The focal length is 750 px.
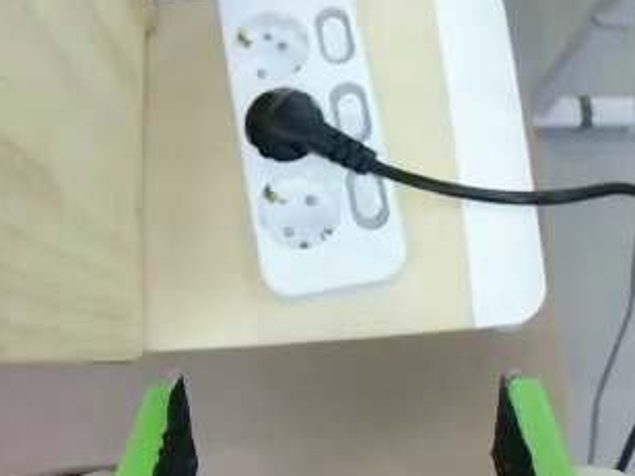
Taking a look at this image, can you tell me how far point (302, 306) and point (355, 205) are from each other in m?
0.065

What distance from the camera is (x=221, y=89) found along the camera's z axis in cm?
39.7

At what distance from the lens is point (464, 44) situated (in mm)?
401

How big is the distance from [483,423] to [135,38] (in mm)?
290

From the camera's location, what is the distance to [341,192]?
346mm

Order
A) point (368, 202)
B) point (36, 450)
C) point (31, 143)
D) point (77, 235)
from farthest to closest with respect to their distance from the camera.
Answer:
point (36, 450) → point (368, 202) → point (77, 235) → point (31, 143)

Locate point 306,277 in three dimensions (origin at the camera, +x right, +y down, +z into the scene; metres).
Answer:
(-0.005, 0.018, 0.340)

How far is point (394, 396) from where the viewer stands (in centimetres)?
42.0

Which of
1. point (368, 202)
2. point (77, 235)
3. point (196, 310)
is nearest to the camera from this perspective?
point (77, 235)

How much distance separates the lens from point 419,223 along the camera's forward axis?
38.5 centimetres

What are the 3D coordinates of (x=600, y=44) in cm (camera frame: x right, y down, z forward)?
(40.2, -27.3, 97.8)

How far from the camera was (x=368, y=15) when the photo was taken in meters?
0.405

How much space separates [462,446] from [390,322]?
0.324ft

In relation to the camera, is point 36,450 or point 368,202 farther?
point 36,450

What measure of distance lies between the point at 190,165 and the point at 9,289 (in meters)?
0.194

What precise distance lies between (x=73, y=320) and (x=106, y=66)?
121 millimetres

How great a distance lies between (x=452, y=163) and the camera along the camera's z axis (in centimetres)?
39.0

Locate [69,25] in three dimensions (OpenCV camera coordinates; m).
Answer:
(-0.095, -0.080, 0.265)

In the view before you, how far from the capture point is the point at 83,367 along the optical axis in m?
0.423

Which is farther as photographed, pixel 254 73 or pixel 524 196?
pixel 524 196

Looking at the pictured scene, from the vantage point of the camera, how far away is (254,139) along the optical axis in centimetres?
34.8

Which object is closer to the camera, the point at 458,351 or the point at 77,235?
the point at 77,235

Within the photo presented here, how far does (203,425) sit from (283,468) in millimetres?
52
